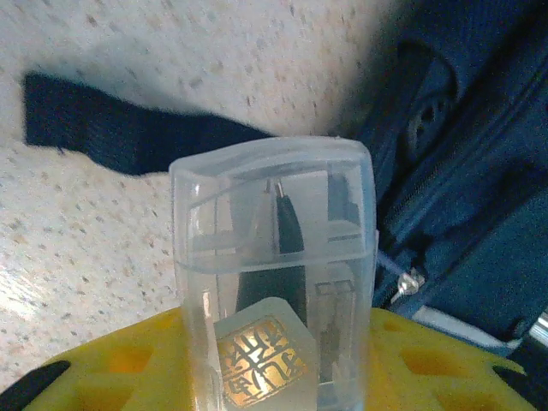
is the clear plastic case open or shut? the clear plastic case looks shut.
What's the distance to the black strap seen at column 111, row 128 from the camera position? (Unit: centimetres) Relative to the camera, the black strap seen at column 111, row 128 sits at a depth of 11.9 cm.
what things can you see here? there's a clear plastic case with a gold-patterned label, a dark blue bag with a strap, a speckled floor and yellow gripper fingers.
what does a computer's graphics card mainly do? renders images for the display
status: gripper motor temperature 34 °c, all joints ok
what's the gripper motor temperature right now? 34 °c
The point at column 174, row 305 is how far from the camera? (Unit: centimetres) Measured from the camera, the point at column 174, row 305 is 19.1 cm away.
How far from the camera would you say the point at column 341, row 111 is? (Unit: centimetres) Looking through the camera, the point at column 341, row 111 is about 18.9 cm away.
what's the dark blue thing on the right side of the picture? a fabric bag
